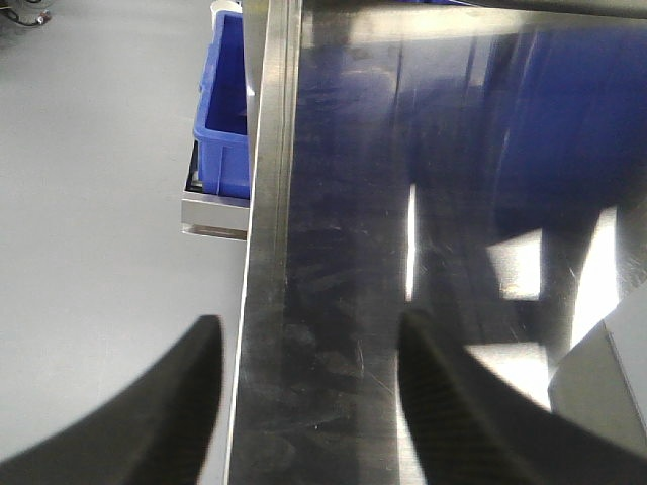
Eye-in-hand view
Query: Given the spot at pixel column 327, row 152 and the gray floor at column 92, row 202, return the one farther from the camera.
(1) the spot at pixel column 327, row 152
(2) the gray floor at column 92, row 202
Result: (2) the gray floor at column 92, row 202
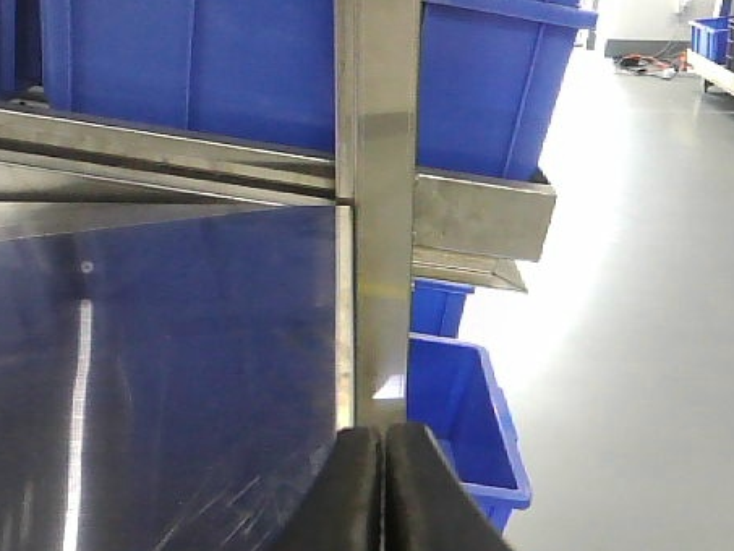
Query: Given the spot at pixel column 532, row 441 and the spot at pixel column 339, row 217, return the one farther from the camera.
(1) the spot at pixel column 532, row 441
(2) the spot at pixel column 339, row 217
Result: (1) the spot at pixel column 532, row 441
